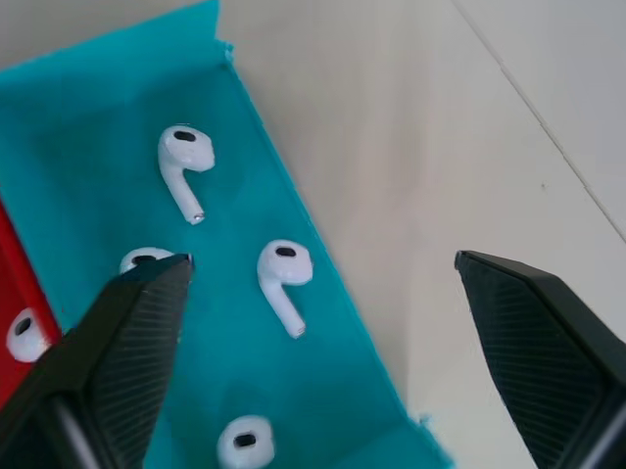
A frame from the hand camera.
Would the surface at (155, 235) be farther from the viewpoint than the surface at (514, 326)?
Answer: yes
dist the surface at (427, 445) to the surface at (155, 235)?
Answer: roughly 0.150 metres
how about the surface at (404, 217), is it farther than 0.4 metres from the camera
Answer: no
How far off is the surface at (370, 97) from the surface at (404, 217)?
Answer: roughly 0.062 metres
